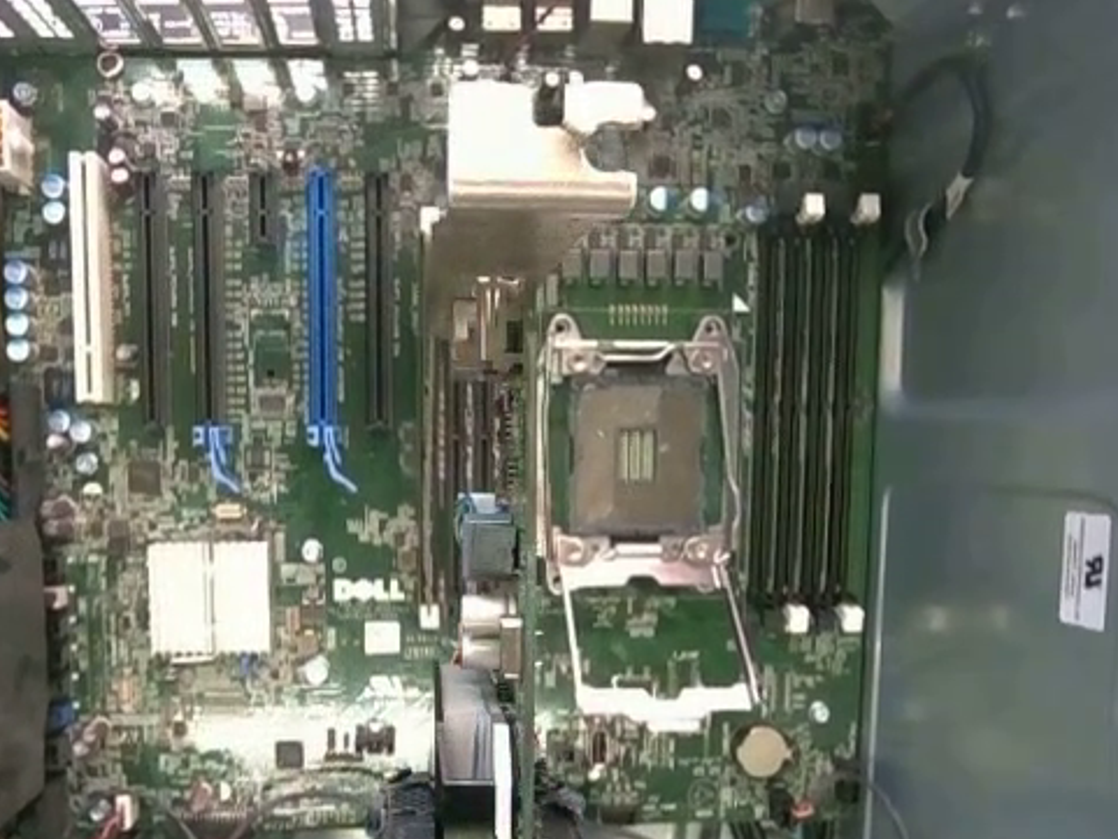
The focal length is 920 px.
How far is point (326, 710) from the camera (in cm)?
34.7
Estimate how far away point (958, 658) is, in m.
0.292
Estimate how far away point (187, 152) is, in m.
0.326
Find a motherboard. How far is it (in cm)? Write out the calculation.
Location: (307, 507)
Edge pixels: (49, 416), (869, 402)
Size in pixels = √((869 - 49)² + (416 - 402)²) = 820 px
True size ≈ 30.1 cm
Distance from the camera = focal length × true size / size in pixels = 920 × 30.1 / 820 = 33.8 cm
